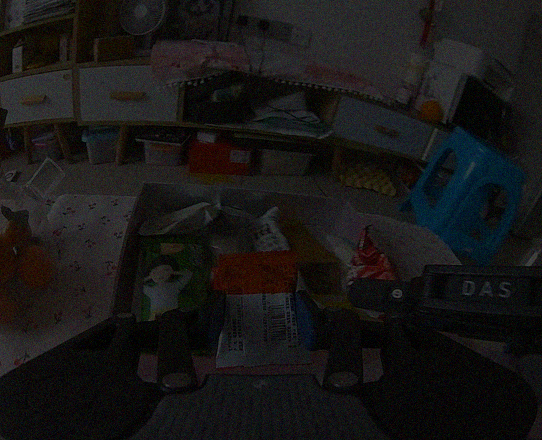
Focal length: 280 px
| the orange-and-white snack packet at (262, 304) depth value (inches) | 5.7 |
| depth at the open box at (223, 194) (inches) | 12.3 |
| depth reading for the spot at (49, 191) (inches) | 8.0 |
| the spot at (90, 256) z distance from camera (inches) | 9.4 |
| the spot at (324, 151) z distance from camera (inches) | 47.7 |
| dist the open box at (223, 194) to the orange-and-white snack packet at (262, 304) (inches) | 7.4 |
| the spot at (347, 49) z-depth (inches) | 41.1 |
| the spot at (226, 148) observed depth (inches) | 38.3 |
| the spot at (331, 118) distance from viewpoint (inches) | 38.4 |
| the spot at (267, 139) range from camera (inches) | 38.5 |
